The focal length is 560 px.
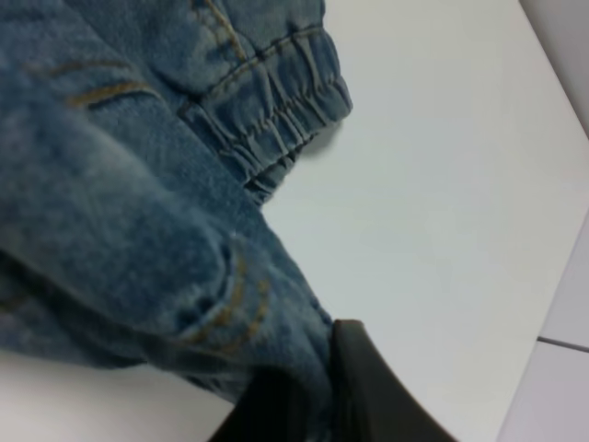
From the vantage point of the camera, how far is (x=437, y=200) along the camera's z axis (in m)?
0.32

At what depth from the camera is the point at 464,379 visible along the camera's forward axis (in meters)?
0.35

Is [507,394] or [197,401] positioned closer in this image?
[197,401]

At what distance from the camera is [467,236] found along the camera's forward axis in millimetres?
340

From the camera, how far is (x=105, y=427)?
0.20m

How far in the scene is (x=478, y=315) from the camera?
1.154 feet

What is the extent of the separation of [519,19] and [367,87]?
0.15 m

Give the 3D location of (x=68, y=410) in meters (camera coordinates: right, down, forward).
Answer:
(-0.077, 0.064, 0.191)

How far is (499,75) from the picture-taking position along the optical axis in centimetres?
35.3

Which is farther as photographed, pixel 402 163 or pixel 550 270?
pixel 550 270

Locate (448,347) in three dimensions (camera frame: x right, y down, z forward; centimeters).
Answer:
(9.0, 7.5, 33.4)

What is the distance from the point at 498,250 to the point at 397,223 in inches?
3.93

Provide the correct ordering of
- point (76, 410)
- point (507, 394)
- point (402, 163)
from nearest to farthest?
point (76, 410)
point (402, 163)
point (507, 394)

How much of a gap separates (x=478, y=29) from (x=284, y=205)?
0.18 meters

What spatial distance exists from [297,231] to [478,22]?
180 millimetres

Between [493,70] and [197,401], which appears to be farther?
[493,70]

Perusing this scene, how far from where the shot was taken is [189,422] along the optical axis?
0.22m

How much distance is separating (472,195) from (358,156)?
0.10 m

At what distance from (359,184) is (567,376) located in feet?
0.73

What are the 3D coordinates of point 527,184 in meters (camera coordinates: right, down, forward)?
(0.156, -0.025, 0.380)

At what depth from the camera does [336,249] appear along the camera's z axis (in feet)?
0.90

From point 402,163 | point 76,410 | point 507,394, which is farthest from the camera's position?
point 507,394

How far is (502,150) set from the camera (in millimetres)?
359
